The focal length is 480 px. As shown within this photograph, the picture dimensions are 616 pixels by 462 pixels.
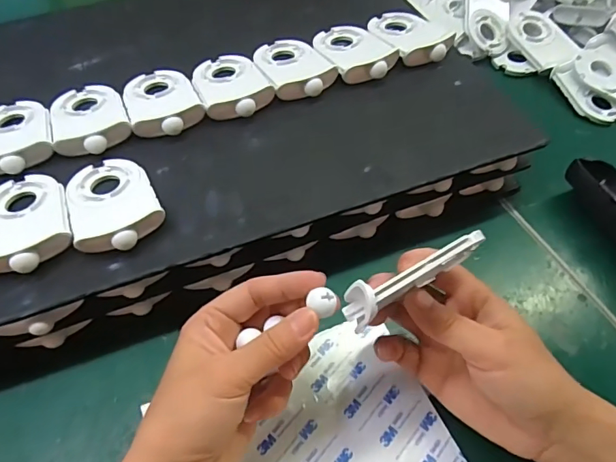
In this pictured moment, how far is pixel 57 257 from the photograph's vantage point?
31.6 cm

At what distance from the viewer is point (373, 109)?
1.328ft

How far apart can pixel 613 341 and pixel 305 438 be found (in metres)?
0.225

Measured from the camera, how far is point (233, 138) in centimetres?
38.4

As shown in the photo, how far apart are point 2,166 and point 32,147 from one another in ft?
0.082

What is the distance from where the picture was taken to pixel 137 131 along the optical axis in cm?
38.0

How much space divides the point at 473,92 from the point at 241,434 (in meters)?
0.332

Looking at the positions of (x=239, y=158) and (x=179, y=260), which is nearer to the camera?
(x=179, y=260)

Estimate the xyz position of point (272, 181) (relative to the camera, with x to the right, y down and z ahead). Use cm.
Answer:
(-2.7, -3.7, 35.6)

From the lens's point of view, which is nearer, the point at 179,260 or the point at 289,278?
the point at 289,278

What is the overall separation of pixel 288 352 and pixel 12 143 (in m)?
0.288

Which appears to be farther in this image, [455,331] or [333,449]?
[333,449]

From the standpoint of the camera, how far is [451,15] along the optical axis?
0.548m

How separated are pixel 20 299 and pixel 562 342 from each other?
0.364 m

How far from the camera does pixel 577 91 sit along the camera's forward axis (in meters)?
0.495

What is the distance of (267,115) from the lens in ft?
1.319

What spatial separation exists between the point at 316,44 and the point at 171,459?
37.0 centimetres

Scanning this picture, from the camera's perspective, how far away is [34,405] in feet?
1.047

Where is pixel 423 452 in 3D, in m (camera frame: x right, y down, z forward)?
(0.071, 0.136, 0.293)

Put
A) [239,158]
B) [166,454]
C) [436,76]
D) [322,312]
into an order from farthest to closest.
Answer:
[436,76], [239,158], [322,312], [166,454]

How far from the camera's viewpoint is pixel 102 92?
41.5cm

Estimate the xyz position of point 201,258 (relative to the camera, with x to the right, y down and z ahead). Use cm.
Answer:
(-7.1, 1.8, 31.9)

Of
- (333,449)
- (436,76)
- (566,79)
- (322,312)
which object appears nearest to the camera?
(322,312)
